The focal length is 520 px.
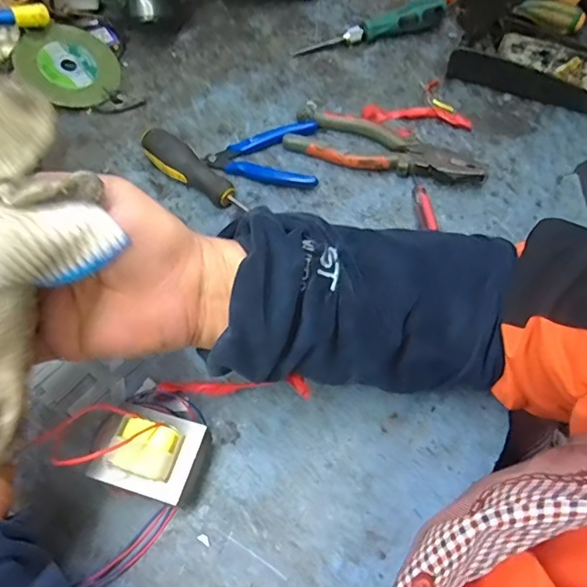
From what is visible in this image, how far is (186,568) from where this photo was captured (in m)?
0.36

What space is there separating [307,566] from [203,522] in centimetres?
8.1

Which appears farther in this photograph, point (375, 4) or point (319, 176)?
point (375, 4)

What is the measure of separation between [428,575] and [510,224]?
35.2 centimetres

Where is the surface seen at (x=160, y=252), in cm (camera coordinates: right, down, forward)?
(-7.1, -2.1, 28.0)

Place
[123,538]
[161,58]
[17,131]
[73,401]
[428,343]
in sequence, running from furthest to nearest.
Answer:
[161,58], [73,401], [123,538], [428,343], [17,131]

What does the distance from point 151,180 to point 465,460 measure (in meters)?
0.39

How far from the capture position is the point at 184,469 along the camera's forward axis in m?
0.35

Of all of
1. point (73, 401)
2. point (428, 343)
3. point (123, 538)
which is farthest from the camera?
point (73, 401)

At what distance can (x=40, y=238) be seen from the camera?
0.21m

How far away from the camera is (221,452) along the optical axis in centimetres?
39.7

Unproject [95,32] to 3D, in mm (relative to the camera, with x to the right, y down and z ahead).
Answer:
(-228, -299, 619)

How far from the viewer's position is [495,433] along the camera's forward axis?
39.3 cm

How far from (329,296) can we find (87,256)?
135mm

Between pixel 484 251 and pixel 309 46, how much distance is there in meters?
0.38

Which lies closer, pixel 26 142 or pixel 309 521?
pixel 26 142

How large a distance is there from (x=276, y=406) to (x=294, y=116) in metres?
0.32

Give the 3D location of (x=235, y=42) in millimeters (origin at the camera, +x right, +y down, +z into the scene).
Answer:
(-67, -290, 622)

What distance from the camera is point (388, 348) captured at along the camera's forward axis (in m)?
0.32

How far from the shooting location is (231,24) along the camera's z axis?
0.64m

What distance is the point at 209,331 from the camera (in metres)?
0.31

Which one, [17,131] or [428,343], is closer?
[17,131]

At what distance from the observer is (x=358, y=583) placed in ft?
1.15
